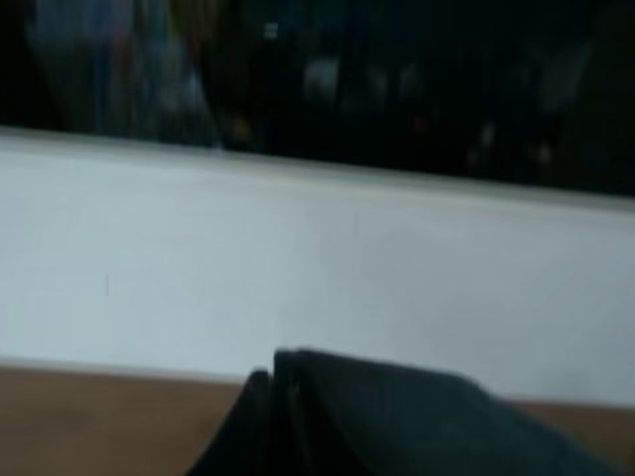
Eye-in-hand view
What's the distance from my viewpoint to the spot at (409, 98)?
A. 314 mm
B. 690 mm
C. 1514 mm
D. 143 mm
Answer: B
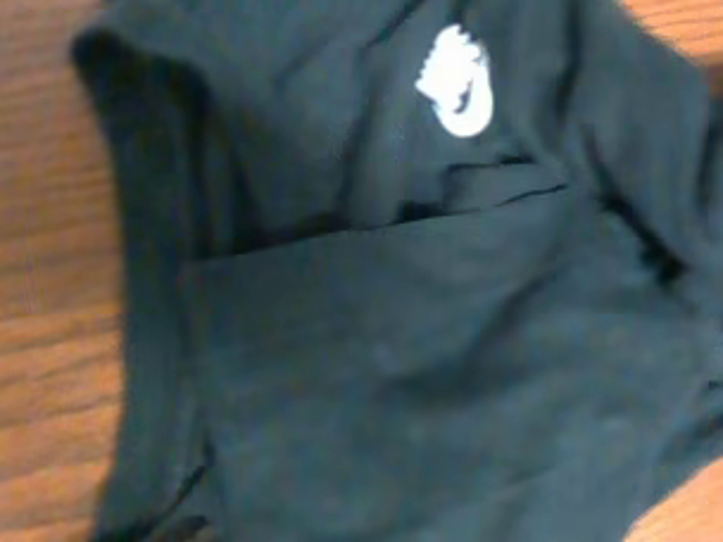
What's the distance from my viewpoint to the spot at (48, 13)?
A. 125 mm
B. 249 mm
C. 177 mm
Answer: B
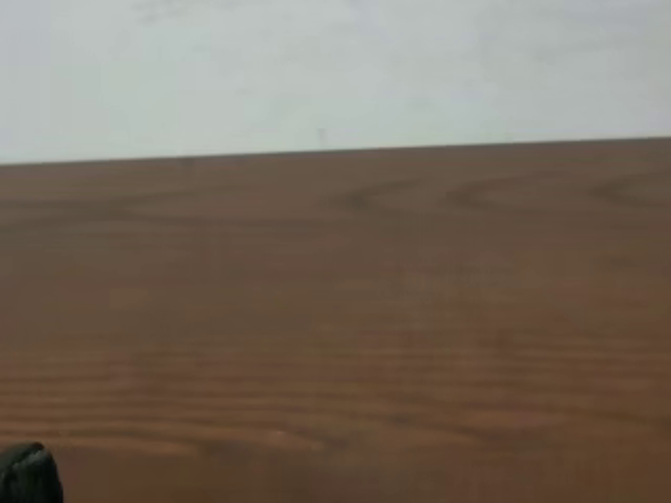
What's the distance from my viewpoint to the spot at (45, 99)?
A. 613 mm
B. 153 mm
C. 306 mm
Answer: A
